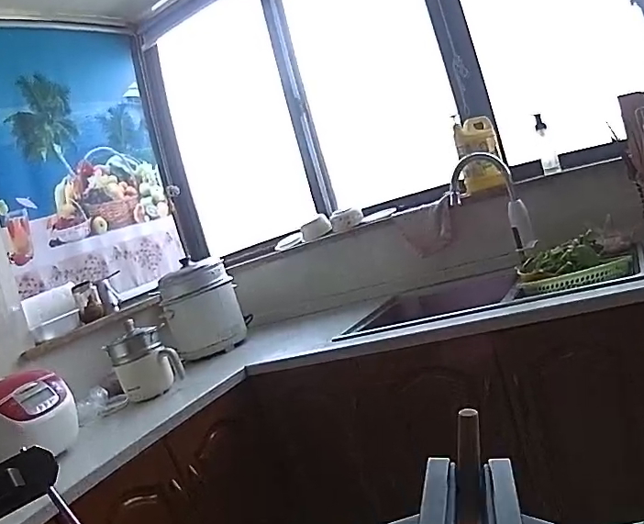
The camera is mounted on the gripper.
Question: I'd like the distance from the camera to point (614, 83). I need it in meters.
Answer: 1.58 meters.

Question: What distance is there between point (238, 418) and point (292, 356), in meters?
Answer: 0.23 meters.

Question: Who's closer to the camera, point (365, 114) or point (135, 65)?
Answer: Point (365, 114).

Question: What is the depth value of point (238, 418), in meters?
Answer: 1.49 meters.

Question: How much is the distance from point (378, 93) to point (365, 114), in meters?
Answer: 0.09 meters.

